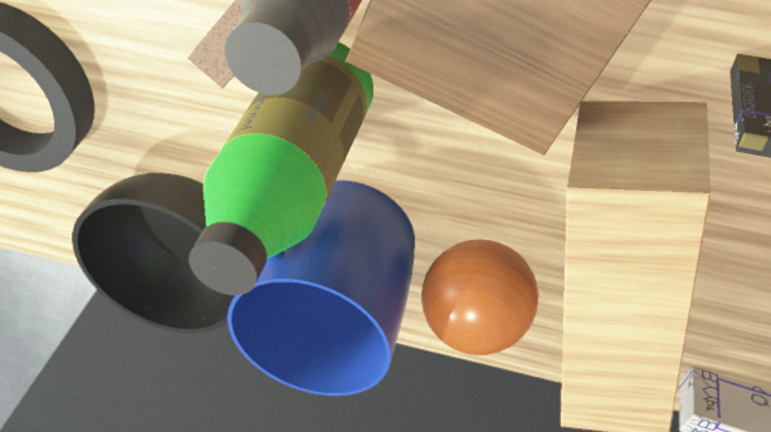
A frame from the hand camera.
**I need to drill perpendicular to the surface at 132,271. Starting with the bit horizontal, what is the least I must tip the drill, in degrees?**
18

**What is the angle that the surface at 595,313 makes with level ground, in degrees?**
0

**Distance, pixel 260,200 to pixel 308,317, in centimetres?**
18

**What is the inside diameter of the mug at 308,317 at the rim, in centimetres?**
9

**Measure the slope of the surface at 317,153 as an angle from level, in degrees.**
90

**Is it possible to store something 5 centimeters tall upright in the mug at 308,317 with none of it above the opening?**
Yes

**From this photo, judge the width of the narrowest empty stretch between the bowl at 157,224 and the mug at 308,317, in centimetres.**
1

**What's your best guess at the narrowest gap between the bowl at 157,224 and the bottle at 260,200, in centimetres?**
7

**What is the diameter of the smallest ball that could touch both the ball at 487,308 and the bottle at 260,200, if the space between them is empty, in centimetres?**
8

